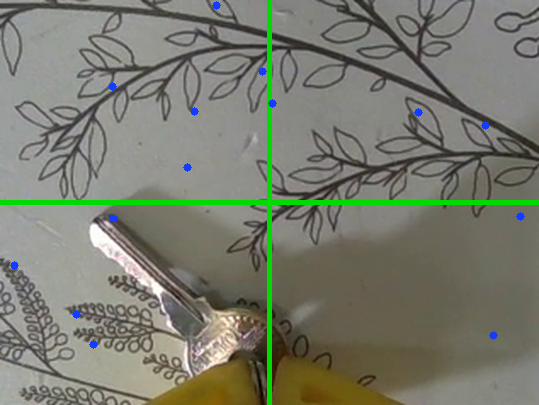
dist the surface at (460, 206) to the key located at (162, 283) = 4 cm
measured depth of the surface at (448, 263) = 9 cm
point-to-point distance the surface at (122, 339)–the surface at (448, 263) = 5 cm
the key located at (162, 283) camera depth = 10 cm
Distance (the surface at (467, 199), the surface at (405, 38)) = 2 cm
